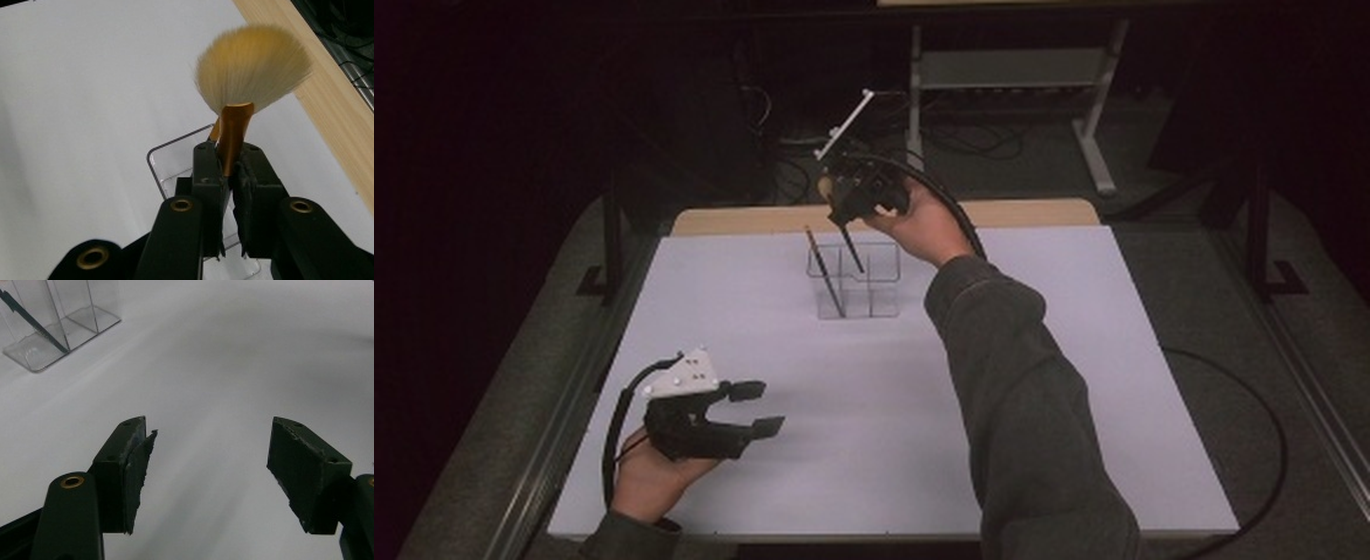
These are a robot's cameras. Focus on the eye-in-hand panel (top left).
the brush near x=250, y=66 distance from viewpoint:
3.0 inches
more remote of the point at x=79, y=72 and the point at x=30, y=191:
The point at x=79, y=72
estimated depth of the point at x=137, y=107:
12.5 inches
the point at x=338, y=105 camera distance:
13.8 inches
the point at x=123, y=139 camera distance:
12.0 inches
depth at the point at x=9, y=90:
12.7 inches
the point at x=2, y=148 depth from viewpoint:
11.8 inches
